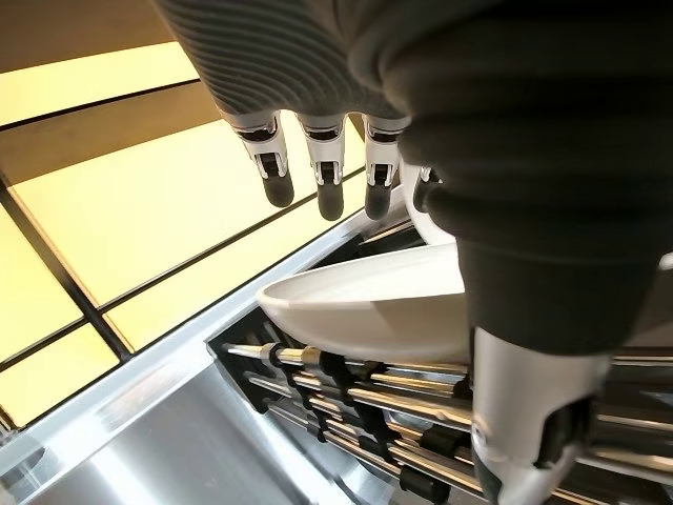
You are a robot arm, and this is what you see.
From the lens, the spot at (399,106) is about 6.3 centimeters away.
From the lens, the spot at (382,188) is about 18.5 centimeters away.
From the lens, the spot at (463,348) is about 7.5 centimeters away.
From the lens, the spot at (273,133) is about 12.6 centimeters away.
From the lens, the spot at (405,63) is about 5.3 centimeters away.
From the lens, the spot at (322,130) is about 13.1 centimeters away.
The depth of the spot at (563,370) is 6.1 centimeters.
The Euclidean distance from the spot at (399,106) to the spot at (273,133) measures 7.6 centimeters.
